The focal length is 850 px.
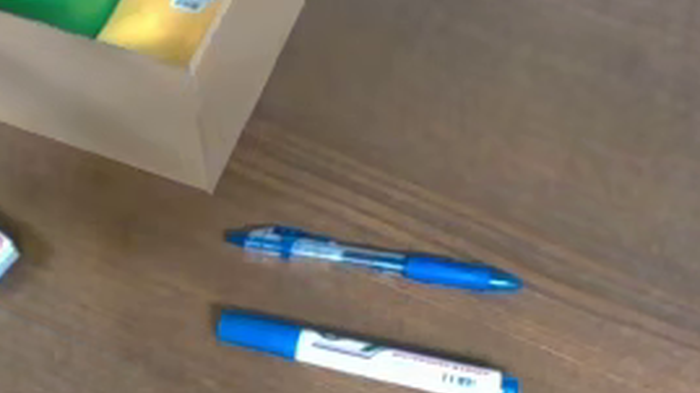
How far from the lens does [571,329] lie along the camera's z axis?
0.41 meters

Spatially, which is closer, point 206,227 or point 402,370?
point 402,370

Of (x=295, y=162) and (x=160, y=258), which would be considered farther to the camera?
(x=295, y=162)

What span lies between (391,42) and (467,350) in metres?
0.18

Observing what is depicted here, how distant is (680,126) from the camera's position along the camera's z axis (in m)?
0.47

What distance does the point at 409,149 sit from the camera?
452 millimetres

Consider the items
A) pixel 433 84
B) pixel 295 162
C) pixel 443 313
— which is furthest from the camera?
pixel 433 84

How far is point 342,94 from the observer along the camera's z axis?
0.47 metres

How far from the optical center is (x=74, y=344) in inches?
15.24

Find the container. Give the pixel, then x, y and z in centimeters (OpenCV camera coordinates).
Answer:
(139, 79), at (-9.1, -5.0, 36.4)

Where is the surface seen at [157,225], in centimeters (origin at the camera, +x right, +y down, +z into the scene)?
(-9.7, 1.5, 42.1)

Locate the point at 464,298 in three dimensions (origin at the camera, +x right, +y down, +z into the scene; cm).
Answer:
(5.5, 5.0, 41.4)

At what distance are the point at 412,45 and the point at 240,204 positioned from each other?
0.454 ft

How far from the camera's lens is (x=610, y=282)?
0.42 m

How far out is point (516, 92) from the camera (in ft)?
1.56

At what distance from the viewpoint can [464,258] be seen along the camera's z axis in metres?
0.42

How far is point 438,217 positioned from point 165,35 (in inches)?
6.91

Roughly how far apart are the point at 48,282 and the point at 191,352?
0.262 ft
